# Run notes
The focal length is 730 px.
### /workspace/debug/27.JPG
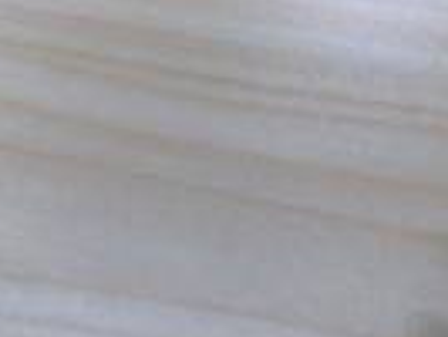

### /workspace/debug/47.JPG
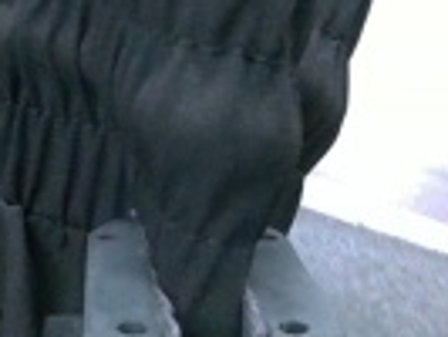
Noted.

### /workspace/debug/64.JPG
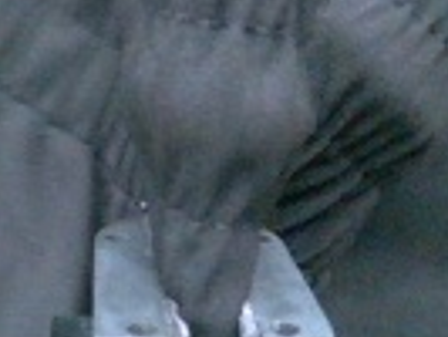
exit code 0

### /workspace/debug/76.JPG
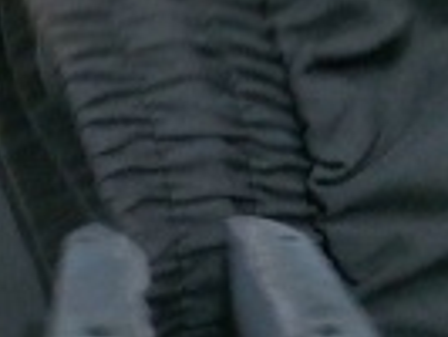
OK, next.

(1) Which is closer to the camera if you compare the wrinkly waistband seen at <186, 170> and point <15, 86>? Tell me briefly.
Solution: the wrinkly waistband seen at <186, 170>
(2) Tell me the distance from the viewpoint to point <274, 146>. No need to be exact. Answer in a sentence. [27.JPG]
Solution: It's roughly 5 in from the lens.
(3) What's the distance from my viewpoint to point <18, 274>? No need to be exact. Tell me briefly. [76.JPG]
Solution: Looks like 6 in.
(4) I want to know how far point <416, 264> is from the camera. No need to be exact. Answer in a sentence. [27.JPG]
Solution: Its depth is about 5 in.
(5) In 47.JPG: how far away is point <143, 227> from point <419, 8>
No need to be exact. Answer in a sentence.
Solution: I get 56 in.
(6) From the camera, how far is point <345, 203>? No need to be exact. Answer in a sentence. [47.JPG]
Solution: I'd estimate 68 in.
